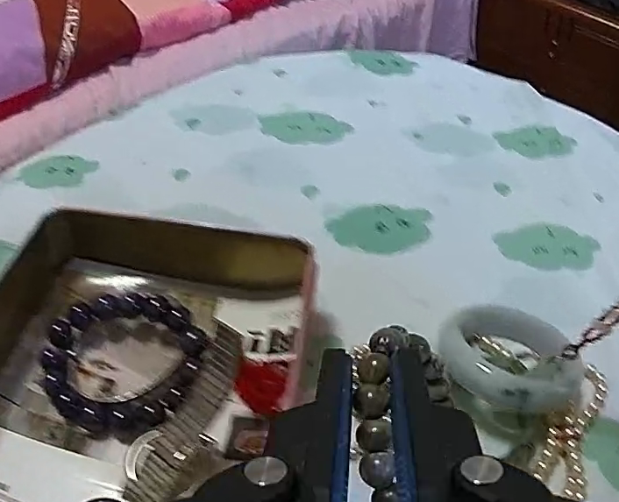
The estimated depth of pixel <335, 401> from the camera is 0.102 metres.
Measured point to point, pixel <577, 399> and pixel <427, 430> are 0.173 metres apart.
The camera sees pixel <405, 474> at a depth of 0.084 metres.
